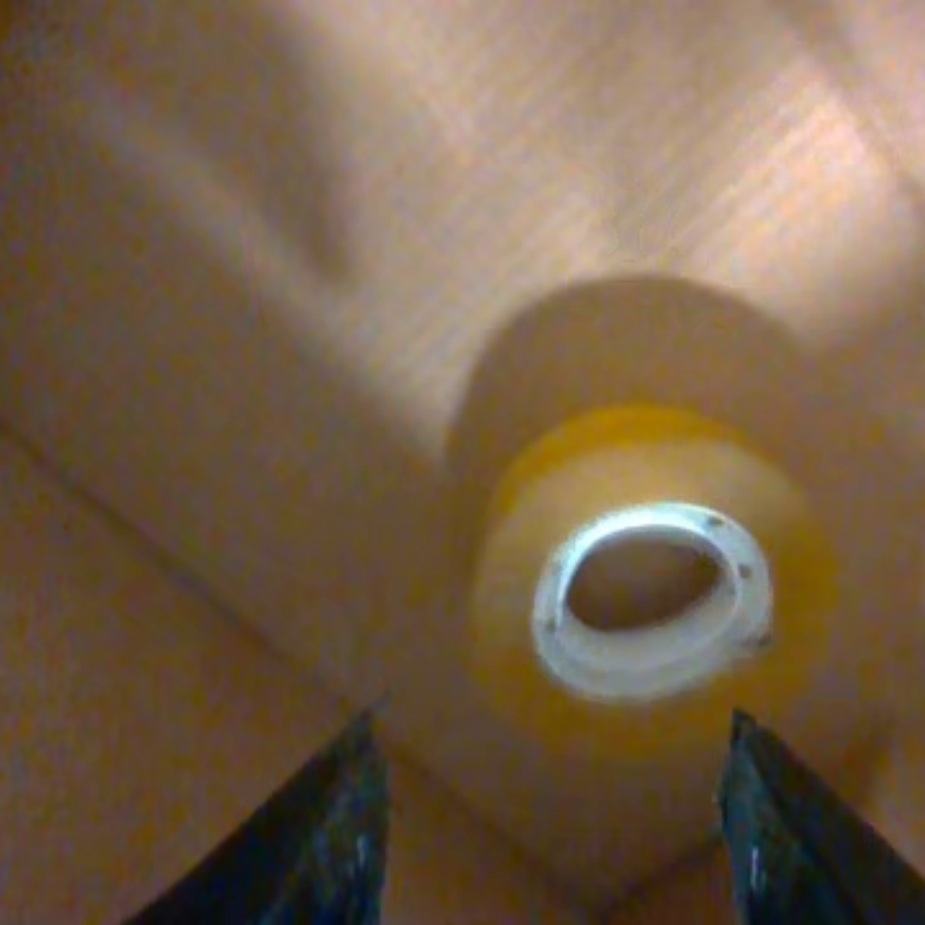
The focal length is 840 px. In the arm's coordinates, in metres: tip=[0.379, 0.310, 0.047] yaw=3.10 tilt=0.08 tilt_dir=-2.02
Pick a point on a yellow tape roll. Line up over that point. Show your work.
Yellow tape roll: pixel (633, 700)
Where the gripper would land: (552, 581)
Offset right in the picture ≈ 0.015 m
Offset up in the picture ≈ -0.024 m
Picture right, in the arm's axes = (cos(yaw), sin(yaw)) = (cos(3.10), sin(3.10)) = (-0.999, 0.042)
Picture up, in the arm's axes = (-sin(yaw), cos(yaw)) = (-0.042, -0.999)
Move = offset right · picture right + offset up · picture up = 0.015 · (-0.999, 0.042) + (-0.024) · (-0.042, -0.999) = (-0.014, 0.025) m
New position = tip + move = (0.379, 0.310) + (-0.014, 0.025) = (0.365, 0.335) m
Length of the move = √((-0.014)² + 0.025²) = 0.029 m
Already lined up (within 0.02 m)? 0.029 ≥ 0.02, so no
